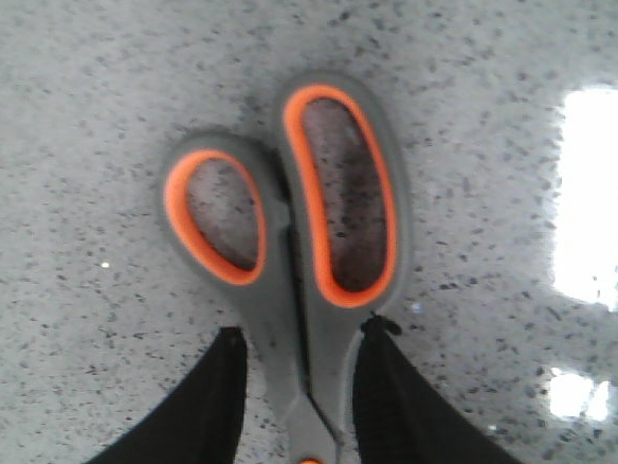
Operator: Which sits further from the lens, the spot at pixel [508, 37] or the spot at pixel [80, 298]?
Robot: the spot at pixel [80, 298]
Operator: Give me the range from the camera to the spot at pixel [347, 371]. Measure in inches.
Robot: about 6 inches
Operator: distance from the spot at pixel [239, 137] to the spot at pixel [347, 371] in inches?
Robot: about 3 inches
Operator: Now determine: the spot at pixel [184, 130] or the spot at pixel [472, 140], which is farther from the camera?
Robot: the spot at pixel [184, 130]
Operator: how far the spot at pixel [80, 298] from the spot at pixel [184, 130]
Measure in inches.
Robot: about 3 inches
